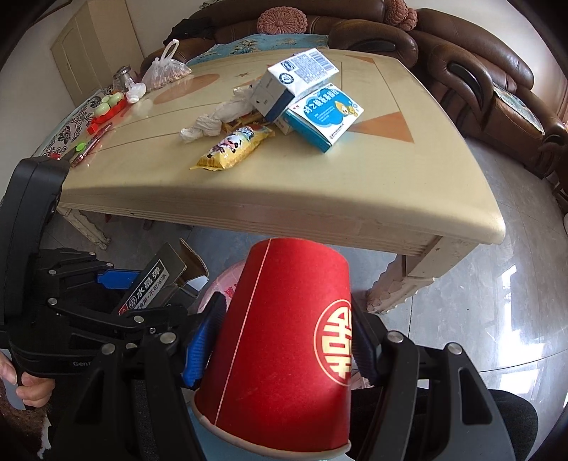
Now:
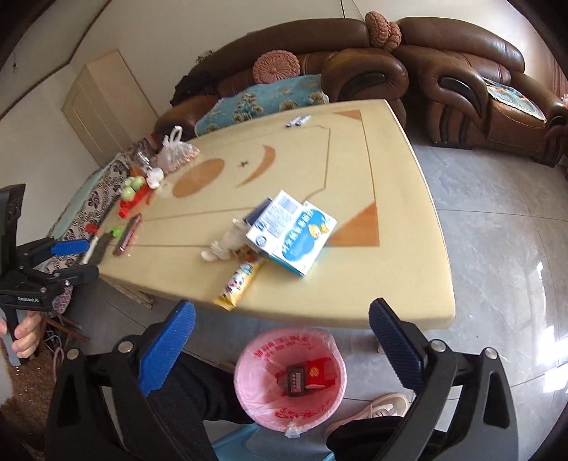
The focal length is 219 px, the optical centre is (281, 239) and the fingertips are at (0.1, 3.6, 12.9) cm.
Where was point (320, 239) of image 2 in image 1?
[348, 118]
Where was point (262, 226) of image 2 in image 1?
[289, 66]
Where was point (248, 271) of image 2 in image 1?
[248, 137]
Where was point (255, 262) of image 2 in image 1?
[258, 131]
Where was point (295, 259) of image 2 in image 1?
[321, 124]
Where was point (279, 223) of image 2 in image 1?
[310, 70]
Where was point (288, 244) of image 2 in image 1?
[311, 107]
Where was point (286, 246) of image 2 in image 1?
[309, 107]
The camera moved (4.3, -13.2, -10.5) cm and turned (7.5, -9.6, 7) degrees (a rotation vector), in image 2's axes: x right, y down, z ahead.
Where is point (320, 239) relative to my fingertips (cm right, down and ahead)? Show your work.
In image 1: (348, 118)
Lens distortion: too large to triangulate
Depth ≈ 33.9 cm
Right of the camera ≈ 6.2 cm
Down from the camera ≈ 0.0 cm
From the fingertips = (right, down, depth) − fingertips = (6.2, 0.0, 33.9) − (0.1, 3.6, 12.9) = (6.1, -3.6, 21.0) cm
Between the fingers? no
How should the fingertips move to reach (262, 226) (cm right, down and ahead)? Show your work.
In image 1: (289, 66)
Lens distortion: too large to triangulate
Depth ≈ 29.0 cm
Right of the camera = (x − centre x) × depth / focal length = (262 − 281) × 29.0 / 219 = -2.5 cm
Down from the camera = (y − centre y) × depth / focal length = (226 − 239) × 29.0 / 219 = -1.7 cm
From the fingertips = (right, down, depth) − fingertips = (-2.5, -1.7, 29.0) − (0.1, 3.6, 12.9) = (-2.6, -5.3, 16.1) cm
Between the fingers? no
